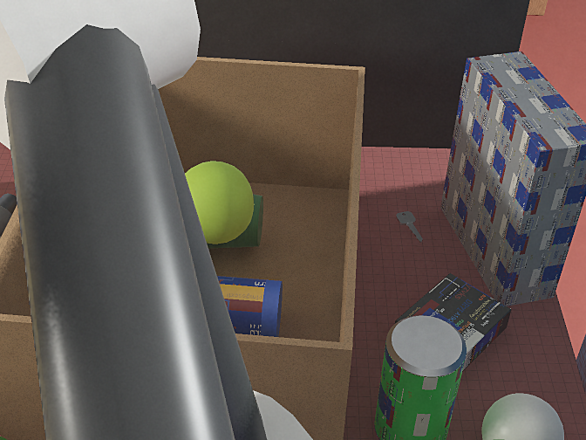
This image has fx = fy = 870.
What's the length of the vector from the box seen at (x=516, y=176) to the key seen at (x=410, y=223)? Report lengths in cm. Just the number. 19.9
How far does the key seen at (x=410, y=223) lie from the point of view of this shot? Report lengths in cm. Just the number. 101.5
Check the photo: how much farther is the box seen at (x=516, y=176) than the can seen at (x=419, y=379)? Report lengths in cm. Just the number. 13.4
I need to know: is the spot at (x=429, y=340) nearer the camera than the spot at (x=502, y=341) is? yes
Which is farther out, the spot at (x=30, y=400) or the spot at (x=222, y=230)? spot at (x=222, y=230)
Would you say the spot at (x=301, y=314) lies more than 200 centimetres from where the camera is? no
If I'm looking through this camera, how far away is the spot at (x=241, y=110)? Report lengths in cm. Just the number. 99.4
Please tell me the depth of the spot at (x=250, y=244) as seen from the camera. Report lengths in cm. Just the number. 93.9
